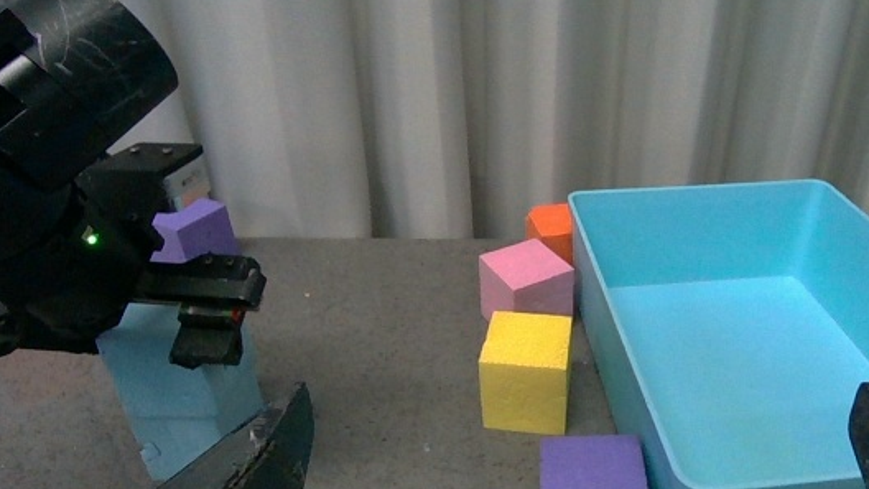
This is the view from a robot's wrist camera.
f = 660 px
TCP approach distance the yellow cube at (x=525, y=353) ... 27.3 cm.
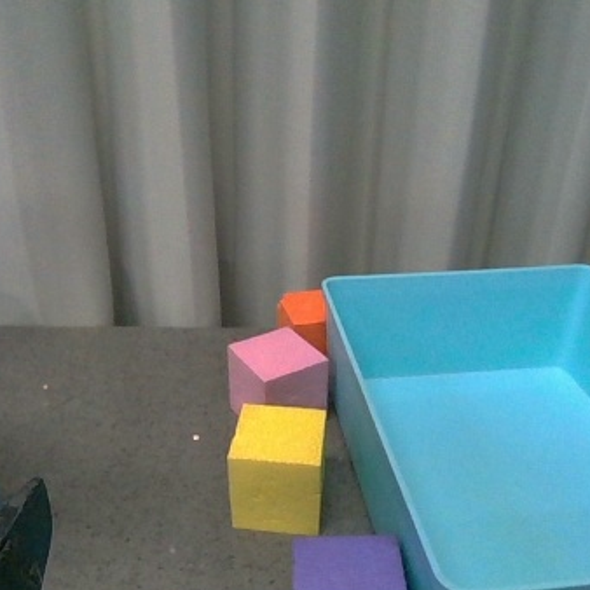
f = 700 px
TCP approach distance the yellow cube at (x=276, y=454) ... 26.7 cm.
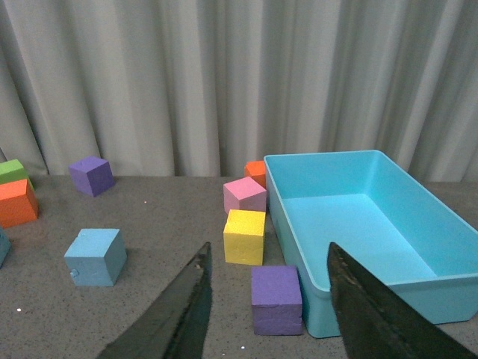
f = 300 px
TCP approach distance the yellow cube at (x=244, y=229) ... 27.0 cm.
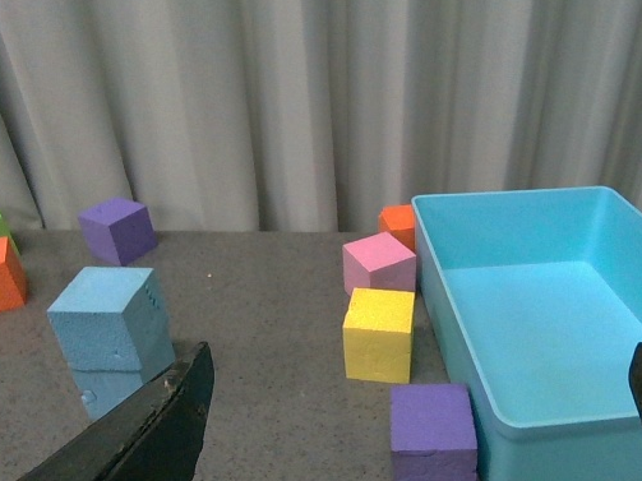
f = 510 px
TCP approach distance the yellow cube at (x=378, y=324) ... 26.9 cm.
